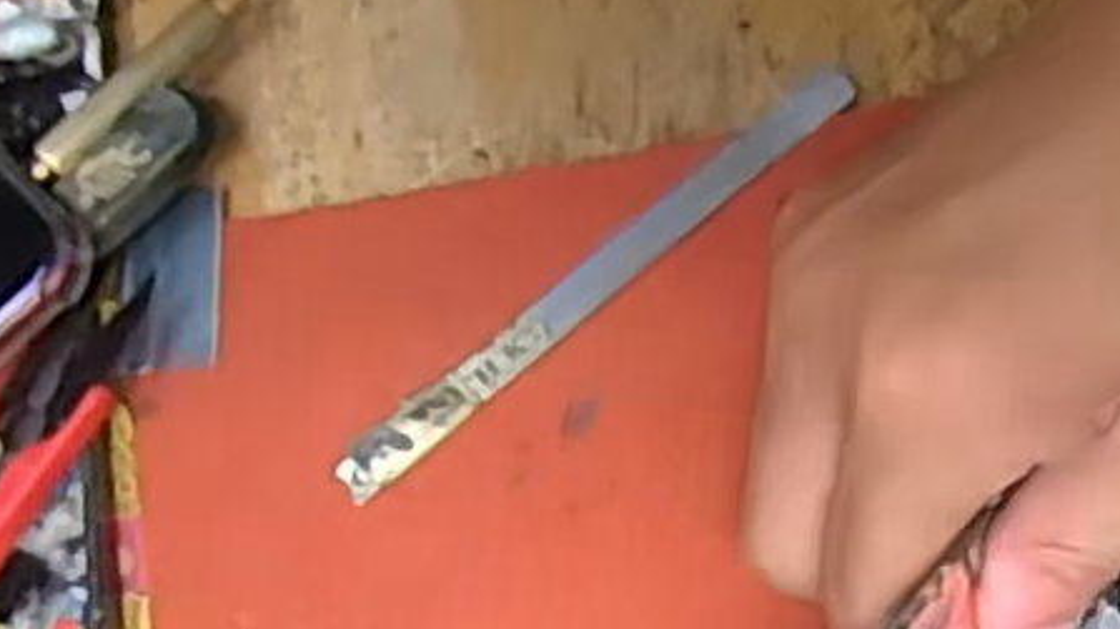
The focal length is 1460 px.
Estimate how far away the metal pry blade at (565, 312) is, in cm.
28.5
